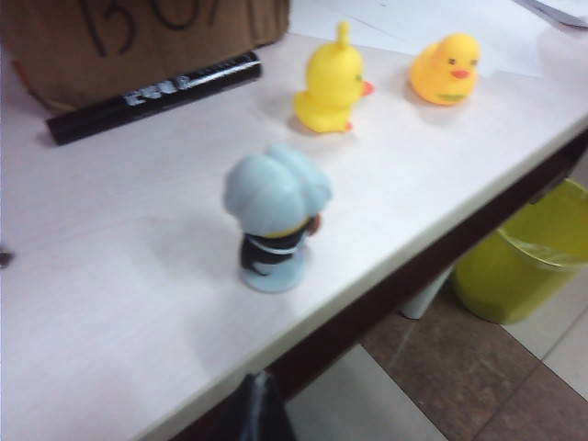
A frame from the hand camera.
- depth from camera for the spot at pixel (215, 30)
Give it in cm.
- I'd say 29.1 cm.
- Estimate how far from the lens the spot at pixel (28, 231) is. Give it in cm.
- 20.4 cm from the camera.
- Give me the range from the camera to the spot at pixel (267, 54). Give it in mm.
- Depth: 322 mm.
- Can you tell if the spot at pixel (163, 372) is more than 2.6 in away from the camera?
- Yes.
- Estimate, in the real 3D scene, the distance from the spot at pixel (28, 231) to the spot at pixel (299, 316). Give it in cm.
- It comes to 13.9 cm.
